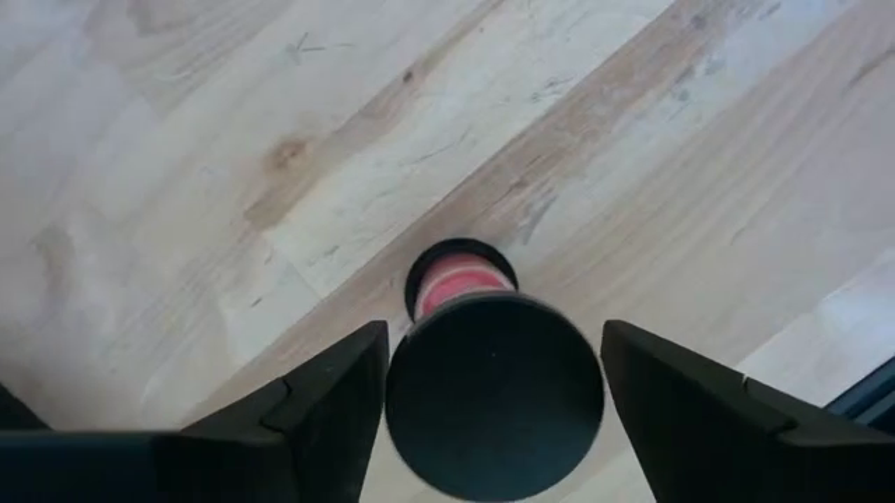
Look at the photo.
fingers to the hourglass how far
1.4 cm
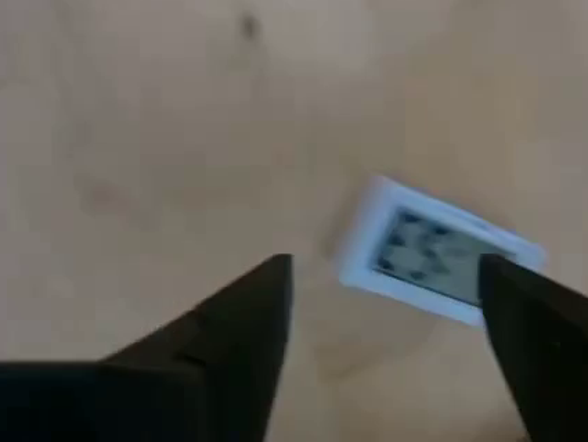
fingers to the small white block at 440,265 how far
4.7 cm
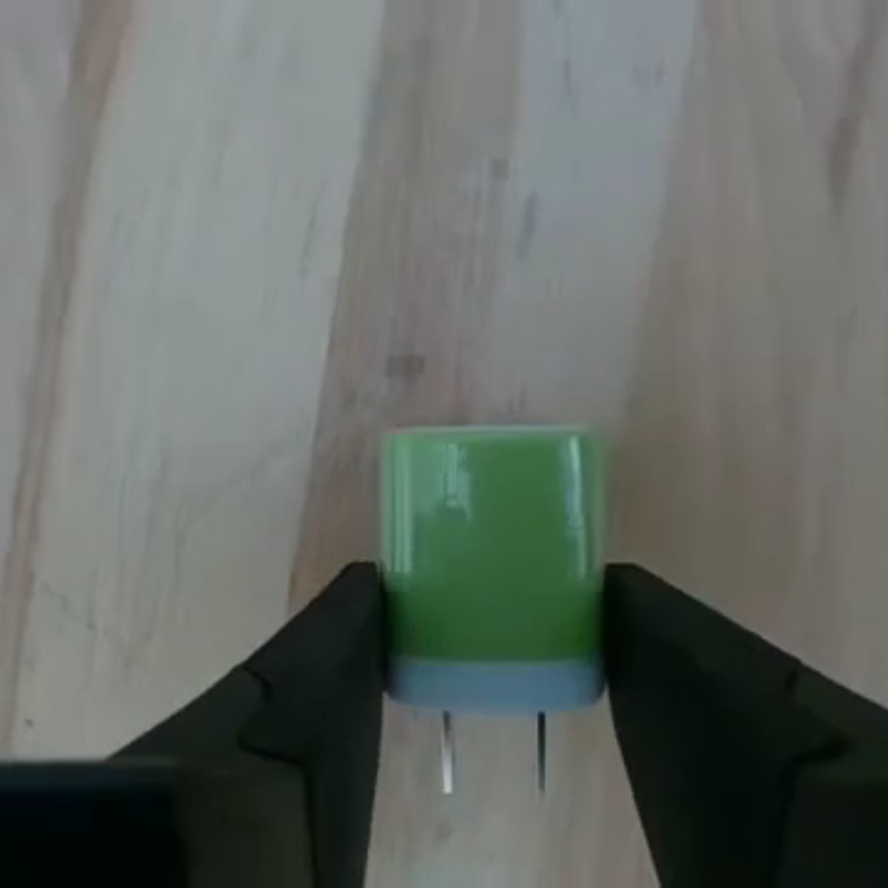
fingers to the small green plastic plug how far
1.5 cm
